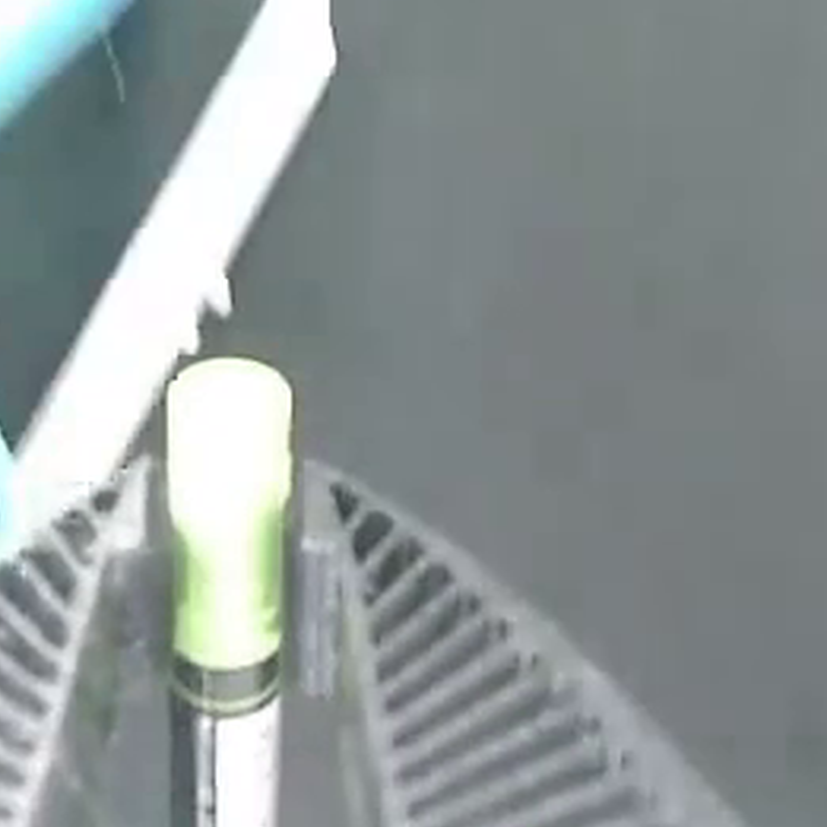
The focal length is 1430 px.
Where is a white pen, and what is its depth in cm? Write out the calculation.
Position in the image: (188, 220)
Edges: (130, 238), (228, 291)
Apparent size = sqrt((228 - 130)**2 + (291 - 238)**2) = 111 px
Real size ~ 2.5 cm
Depth = focal length * real size / apparent size = 1430 * 2.5 / 111 = 32.2 cm
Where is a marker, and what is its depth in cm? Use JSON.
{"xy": [229, 489], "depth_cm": 12.7}
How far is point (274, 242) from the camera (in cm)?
33.4
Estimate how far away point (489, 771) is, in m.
0.10
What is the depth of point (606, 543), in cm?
32.7
